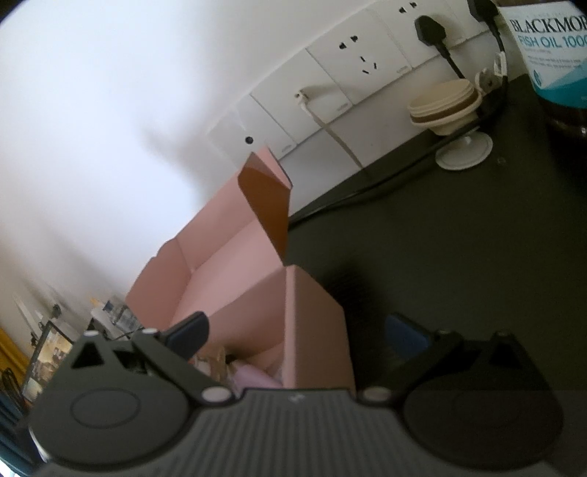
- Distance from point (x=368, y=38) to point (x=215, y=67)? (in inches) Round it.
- 7 inches
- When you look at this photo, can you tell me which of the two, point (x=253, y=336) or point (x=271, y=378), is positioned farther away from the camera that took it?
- point (x=253, y=336)
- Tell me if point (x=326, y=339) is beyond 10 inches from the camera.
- no
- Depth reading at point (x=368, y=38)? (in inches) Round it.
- 9 inches
